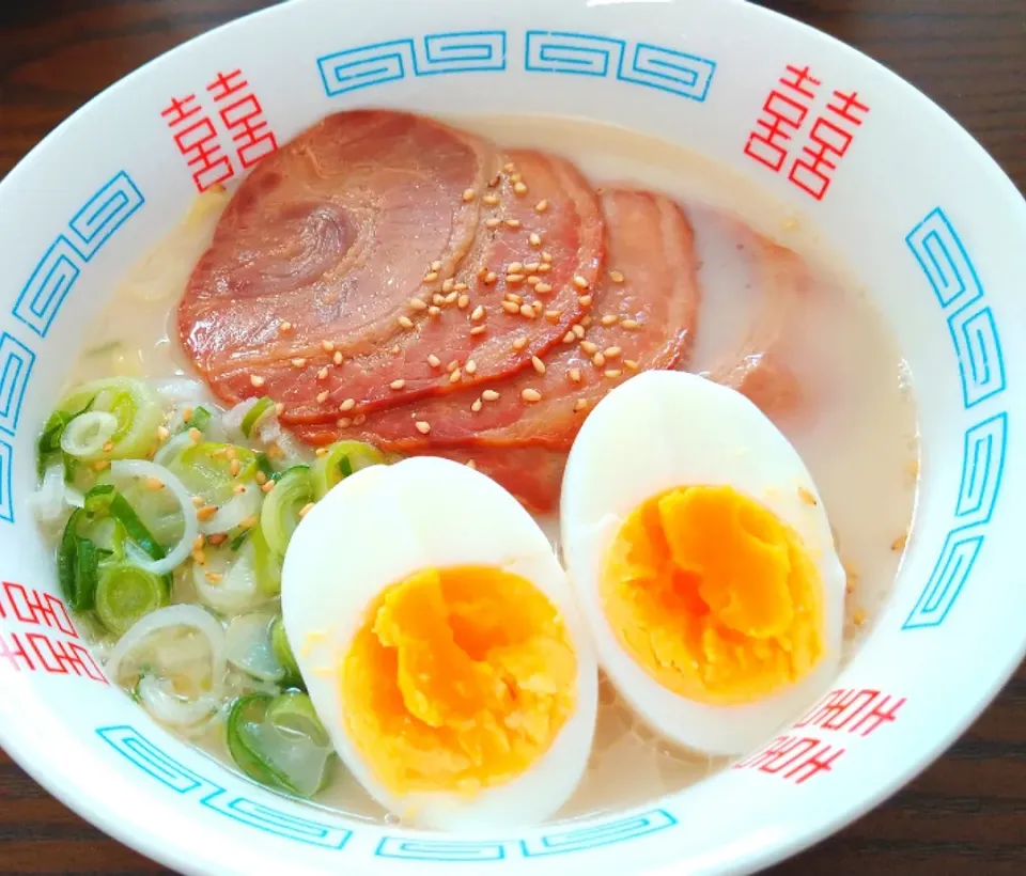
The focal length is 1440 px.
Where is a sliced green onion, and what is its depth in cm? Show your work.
Location: (279, 742)
Edges: (235, 702), (324, 782)
Size in the image = sqrt((324 - 235)**2 + (782 - 702)**2) = 120 px
Real size ~ 1.7 cm
Depth = focal length * real size / size in the image = 1440 * 1.7 / 120 = 20.4 cm
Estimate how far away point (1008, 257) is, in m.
0.214
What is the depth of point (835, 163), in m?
0.244
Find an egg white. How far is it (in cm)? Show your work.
Location: (663, 460)
Edges: (650, 374), (743, 749)
Size in the image = sqrt((743 - 650)**2 + (749 - 374)**2) = 386 px
Real size ~ 5.6 cm
Depth = focal length * real size / size in the image = 1440 * 5.6 / 386 = 20.9 cm
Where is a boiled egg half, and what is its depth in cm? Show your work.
Location: (701, 560)
Edges: (643, 374), (759, 742)
Size in the image = sqrt((759 - 643)**2 + (742 - 374)**2) = 386 px
Real size ~ 5.4 cm
Depth = focal length * real size / size in the image = 1440 * 5.4 / 386 = 20.1 cm
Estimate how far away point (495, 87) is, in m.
0.260
